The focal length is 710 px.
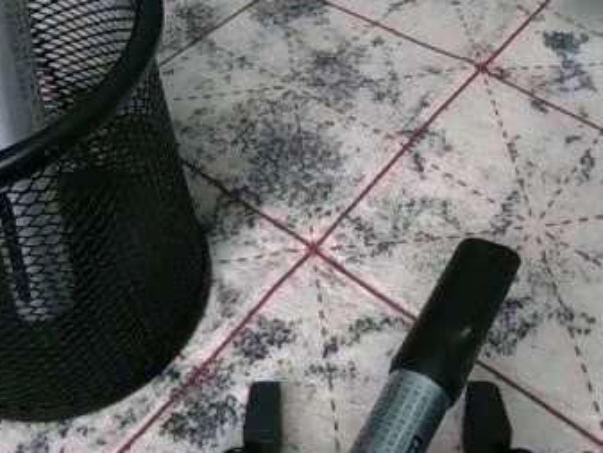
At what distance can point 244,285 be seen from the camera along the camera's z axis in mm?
212

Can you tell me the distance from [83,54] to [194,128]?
6.3 centimetres

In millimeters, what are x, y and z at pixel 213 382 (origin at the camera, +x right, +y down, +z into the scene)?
(-23, 42, 195)

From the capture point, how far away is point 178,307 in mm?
194

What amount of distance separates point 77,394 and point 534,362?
121 millimetres

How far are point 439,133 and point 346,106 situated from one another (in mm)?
35

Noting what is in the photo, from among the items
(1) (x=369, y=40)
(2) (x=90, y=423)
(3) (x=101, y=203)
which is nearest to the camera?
(3) (x=101, y=203)

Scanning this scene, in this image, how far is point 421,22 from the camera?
0.912 feet

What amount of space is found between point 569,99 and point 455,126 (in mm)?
45

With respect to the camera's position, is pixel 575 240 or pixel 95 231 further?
pixel 575 240

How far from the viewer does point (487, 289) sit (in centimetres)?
18.8

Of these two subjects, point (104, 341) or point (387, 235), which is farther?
point (387, 235)

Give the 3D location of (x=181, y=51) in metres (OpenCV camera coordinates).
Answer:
(-0.046, -0.068, 0.274)

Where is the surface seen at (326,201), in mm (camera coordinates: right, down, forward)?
(8, -8, 227)

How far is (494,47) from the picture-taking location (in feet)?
0.87

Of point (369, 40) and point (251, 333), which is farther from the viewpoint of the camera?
point (369, 40)

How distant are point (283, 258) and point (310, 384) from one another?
0.04 metres

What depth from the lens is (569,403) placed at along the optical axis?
18.6cm

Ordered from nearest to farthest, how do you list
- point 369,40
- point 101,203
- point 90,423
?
point 101,203 → point 90,423 → point 369,40

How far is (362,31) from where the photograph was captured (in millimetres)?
276

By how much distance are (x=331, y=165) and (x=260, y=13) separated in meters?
0.09

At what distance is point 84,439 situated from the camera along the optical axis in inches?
7.38

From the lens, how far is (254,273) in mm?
214
